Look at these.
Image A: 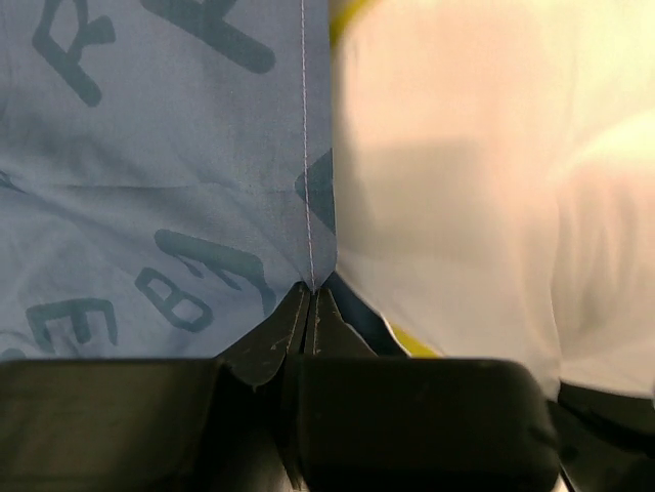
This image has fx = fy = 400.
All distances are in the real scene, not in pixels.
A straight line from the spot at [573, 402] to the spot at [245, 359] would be 15.1 cm long.
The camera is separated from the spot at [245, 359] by 8.0 cm.
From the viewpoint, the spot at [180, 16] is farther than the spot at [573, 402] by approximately 4.3 cm.
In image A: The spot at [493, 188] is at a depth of 21.8 cm.
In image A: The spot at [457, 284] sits 22.7 cm from the camera.
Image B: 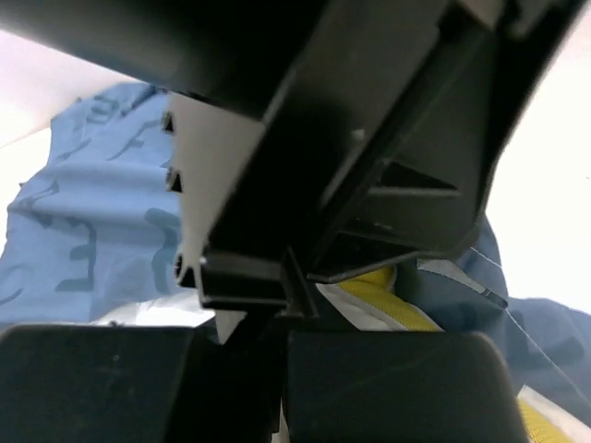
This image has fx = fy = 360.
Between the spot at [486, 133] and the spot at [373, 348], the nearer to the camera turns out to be the spot at [373, 348].
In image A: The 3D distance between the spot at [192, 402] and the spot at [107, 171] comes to 24.7 cm.
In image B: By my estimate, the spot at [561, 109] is 39.1 cm from the camera.
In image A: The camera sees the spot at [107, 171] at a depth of 24.1 cm.
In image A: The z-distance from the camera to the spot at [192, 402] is 3.4 cm.
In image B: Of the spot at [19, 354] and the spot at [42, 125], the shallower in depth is the spot at [19, 354].
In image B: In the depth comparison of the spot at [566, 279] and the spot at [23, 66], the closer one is the spot at [566, 279].
